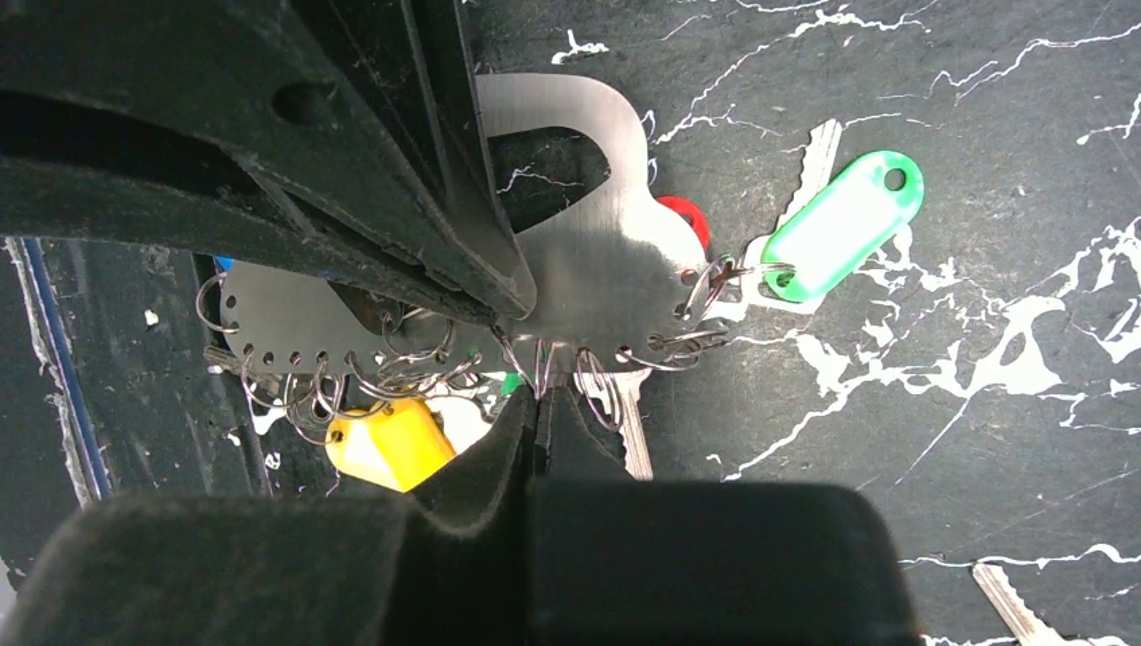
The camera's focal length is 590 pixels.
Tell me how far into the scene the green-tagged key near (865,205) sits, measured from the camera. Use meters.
0.157 m
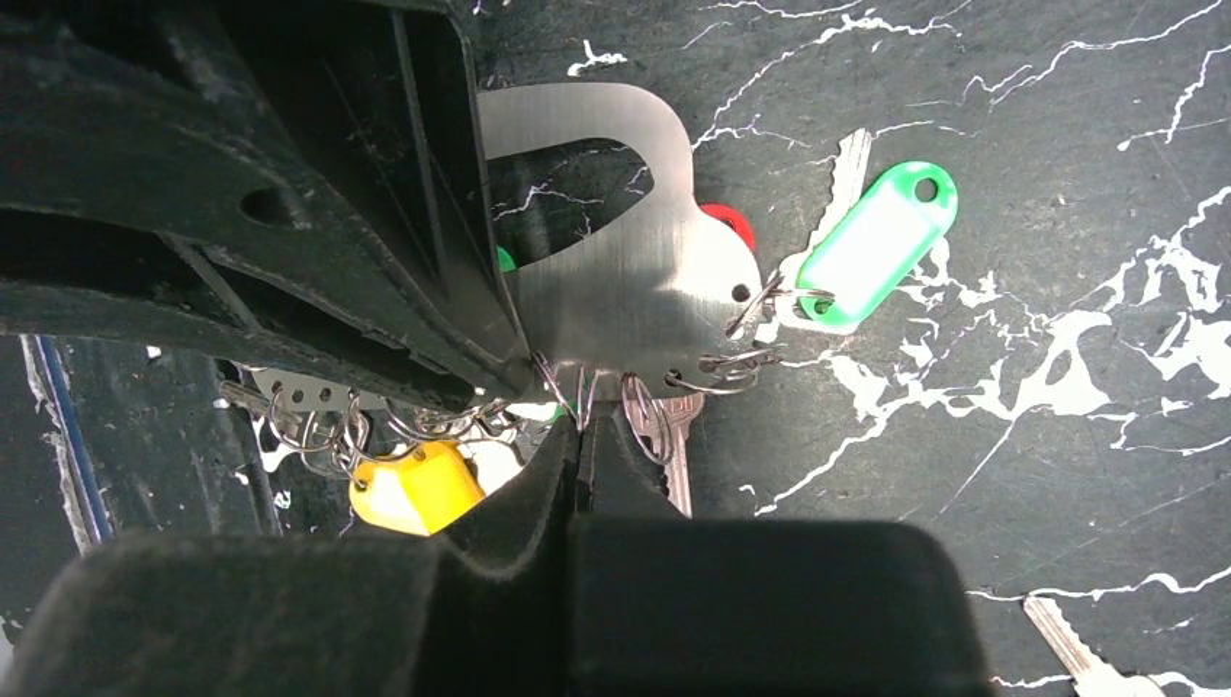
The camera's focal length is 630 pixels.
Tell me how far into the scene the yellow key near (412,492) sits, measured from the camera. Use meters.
0.186 m
